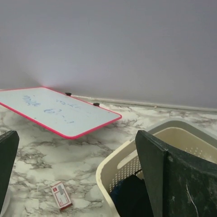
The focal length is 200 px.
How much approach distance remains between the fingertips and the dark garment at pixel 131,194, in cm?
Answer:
About 4.7 cm, forward only.
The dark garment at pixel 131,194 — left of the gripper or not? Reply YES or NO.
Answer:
NO
